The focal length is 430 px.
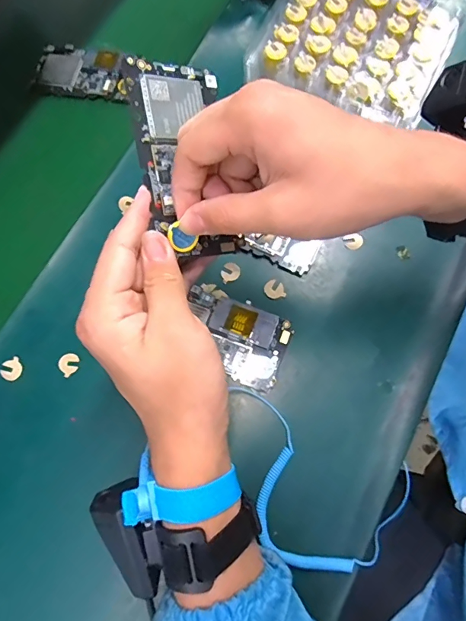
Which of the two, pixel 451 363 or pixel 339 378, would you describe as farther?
pixel 451 363

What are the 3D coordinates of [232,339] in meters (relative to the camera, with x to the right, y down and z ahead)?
(0.000, 0.026, 0.375)

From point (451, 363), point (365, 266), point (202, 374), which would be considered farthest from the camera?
point (451, 363)

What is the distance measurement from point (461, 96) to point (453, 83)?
12 millimetres

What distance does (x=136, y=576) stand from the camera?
27.5 cm

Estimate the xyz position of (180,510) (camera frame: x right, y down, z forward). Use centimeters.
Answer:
(-3.0, 11.3, 24.1)

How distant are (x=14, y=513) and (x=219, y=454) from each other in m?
0.216

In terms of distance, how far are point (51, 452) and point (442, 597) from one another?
0.395m

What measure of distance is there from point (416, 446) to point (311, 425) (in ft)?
1.571

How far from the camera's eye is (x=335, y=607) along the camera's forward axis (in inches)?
12.48

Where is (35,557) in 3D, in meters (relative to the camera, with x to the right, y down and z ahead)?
(-0.159, 0.199, 0.344)

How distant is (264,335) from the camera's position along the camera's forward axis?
377 mm

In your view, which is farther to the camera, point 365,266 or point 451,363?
point 451,363

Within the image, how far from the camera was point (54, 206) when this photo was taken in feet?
1.634

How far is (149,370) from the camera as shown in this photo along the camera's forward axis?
229mm

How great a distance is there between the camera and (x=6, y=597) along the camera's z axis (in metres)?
0.333

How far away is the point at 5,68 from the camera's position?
62.3 cm

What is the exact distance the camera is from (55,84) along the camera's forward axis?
479 millimetres

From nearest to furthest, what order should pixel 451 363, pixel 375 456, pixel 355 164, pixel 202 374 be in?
pixel 355 164 < pixel 202 374 < pixel 375 456 < pixel 451 363

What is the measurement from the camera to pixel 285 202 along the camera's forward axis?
218 mm

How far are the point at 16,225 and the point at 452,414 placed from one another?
567mm

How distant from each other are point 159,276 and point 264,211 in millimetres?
73

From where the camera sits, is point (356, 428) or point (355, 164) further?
point (356, 428)
